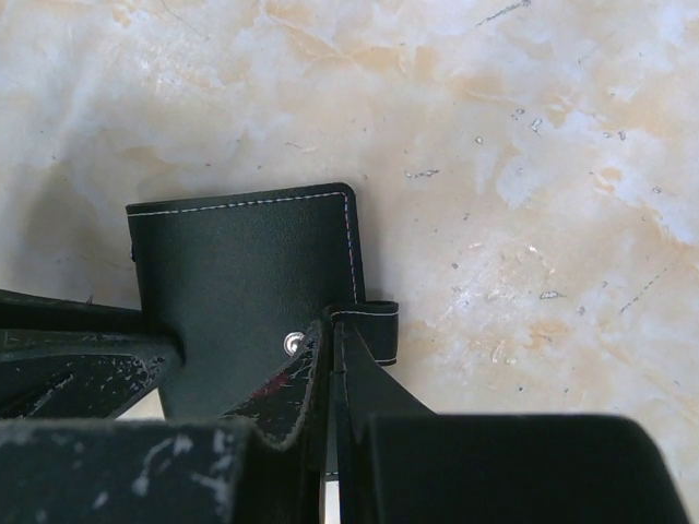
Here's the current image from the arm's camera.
- Can you tell how far point (577, 314) is from the camera?
- 0.167 meters
- I need to know if point (455, 60) is closer than 0.1 meters to the camera. Reply YES or NO.
- NO
- Need depth of point (22, 85) from the camera.
- 0.164 meters
- Point (18, 187) is how far from the camera?
- 0.171 meters
